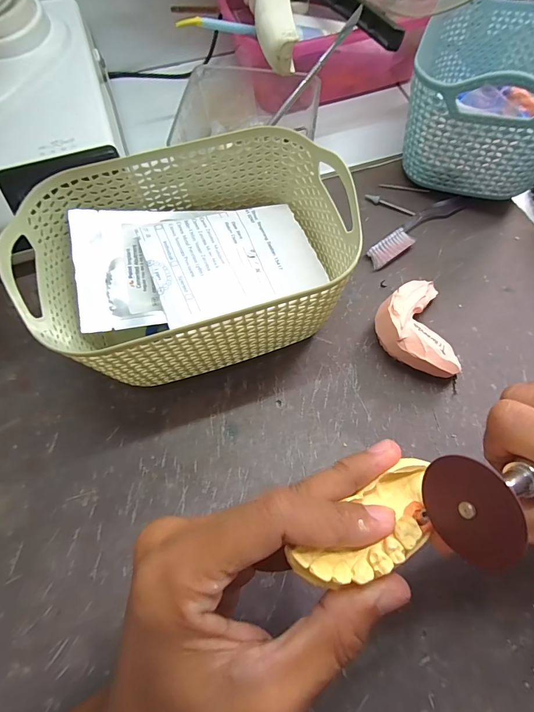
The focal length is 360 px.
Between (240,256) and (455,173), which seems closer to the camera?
(240,256)

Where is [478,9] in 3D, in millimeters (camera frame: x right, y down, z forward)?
(179, -294, 292)

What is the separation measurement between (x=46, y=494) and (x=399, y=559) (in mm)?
201

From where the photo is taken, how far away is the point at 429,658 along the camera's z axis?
0.191 m

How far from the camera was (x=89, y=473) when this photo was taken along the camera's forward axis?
0.227m

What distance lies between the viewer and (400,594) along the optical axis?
0.125m

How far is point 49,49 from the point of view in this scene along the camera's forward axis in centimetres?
27.1

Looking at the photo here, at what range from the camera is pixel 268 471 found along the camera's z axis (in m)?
0.225

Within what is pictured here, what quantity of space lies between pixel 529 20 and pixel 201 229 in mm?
335

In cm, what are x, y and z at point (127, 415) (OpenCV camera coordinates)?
(-8.9, 3.8, 23.9)

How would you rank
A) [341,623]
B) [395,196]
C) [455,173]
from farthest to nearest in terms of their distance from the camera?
[395,196] → [455,173] → [341,623]

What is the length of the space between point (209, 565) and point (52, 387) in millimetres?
186

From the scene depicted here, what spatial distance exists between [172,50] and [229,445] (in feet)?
1.269

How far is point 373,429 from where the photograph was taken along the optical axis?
23.1cm

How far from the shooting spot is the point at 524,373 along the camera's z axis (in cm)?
24.2

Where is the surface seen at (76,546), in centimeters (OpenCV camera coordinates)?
(-10.7, 10.7, 21.4)

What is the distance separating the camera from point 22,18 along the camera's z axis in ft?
0.837

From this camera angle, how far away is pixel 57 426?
23.9 centimetres

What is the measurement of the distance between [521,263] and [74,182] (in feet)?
1.031

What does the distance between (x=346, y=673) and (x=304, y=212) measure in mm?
268

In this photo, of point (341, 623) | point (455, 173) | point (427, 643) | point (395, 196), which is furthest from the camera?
point (395, 196)

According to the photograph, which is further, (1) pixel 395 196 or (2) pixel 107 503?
(1) pixel 395 196

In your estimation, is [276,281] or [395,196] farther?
[395,196]
